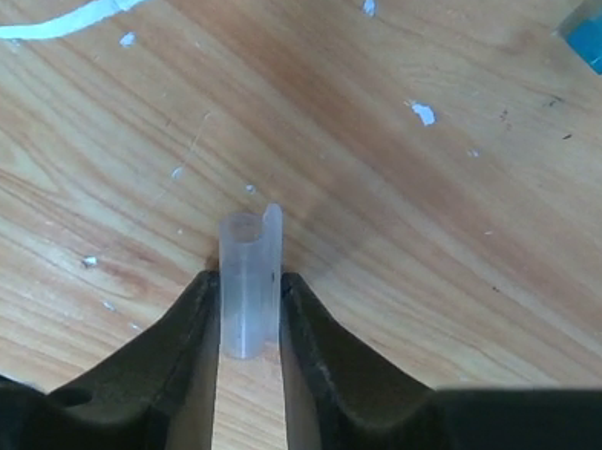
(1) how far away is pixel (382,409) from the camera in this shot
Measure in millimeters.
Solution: 71 millimeters
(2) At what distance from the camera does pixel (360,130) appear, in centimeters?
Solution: 12.6 centimeters
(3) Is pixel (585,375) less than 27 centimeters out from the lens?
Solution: Yep
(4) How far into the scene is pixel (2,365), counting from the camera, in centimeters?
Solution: 16.8 centimeters
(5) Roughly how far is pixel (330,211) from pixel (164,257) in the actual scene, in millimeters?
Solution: 42 millimeters
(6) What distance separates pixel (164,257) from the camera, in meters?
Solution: 0.145 meters
